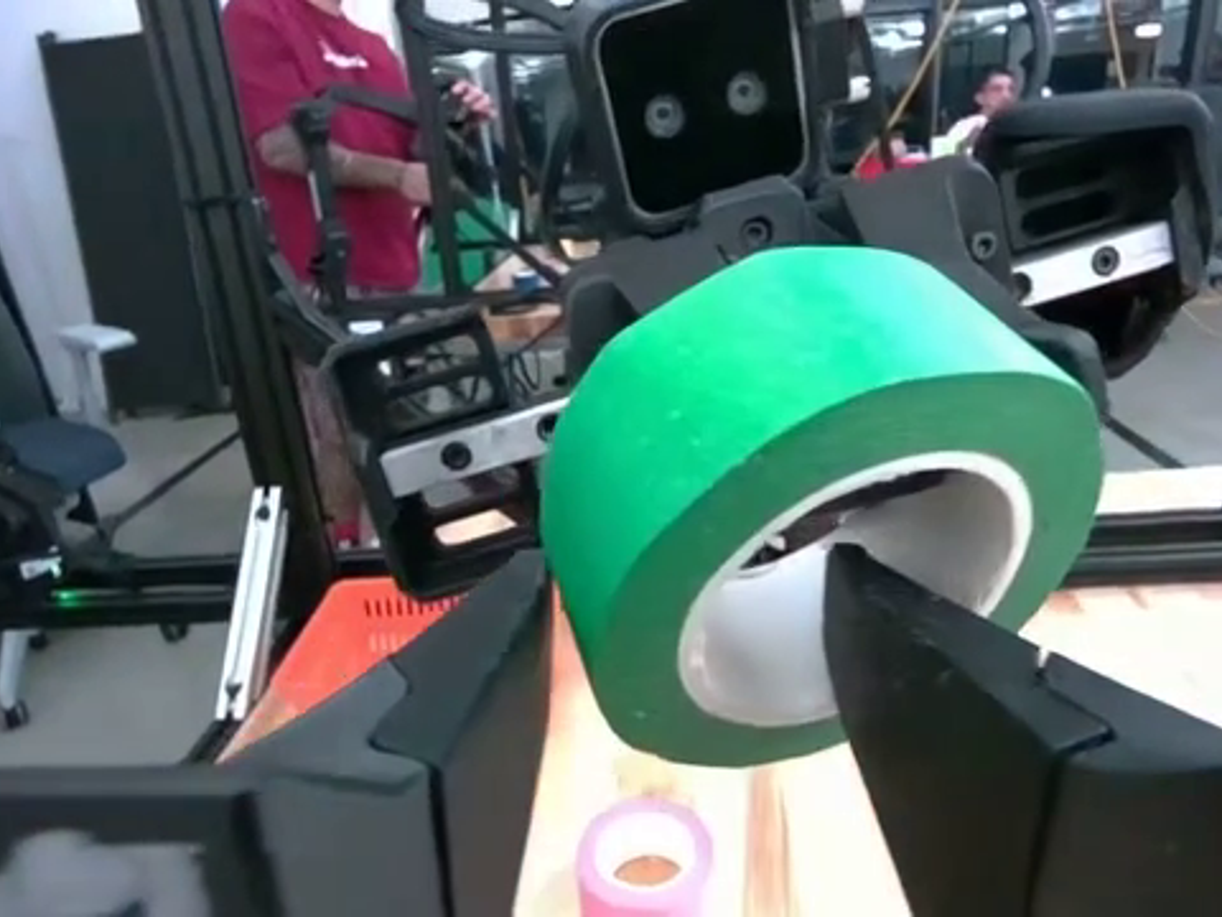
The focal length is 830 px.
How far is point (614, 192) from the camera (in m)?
0.171
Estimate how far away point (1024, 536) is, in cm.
10.3
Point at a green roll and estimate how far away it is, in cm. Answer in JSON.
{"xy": [821, 378], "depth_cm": 8.2}
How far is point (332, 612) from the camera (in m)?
0.521
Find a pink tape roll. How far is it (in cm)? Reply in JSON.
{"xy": [650, 829], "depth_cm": 37.3}
